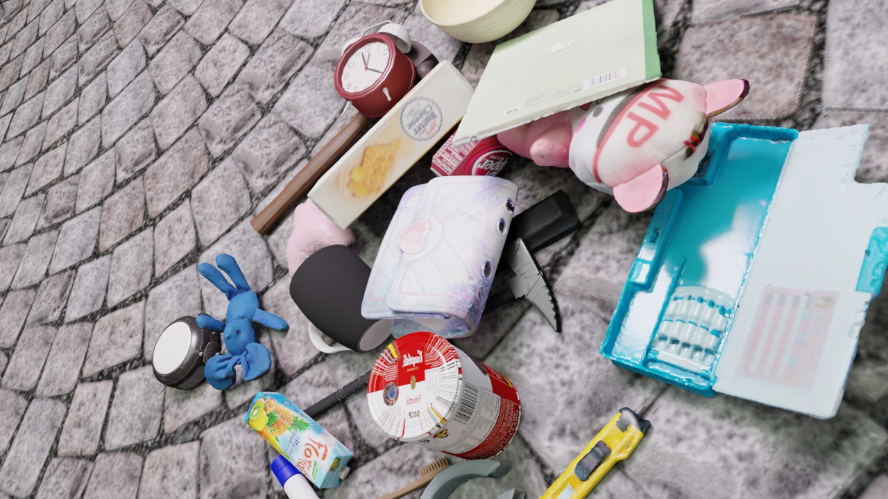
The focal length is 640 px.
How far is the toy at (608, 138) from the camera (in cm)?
56.0
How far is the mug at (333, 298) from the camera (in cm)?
67.7
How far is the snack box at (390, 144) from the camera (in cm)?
71.5
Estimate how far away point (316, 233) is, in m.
0.73
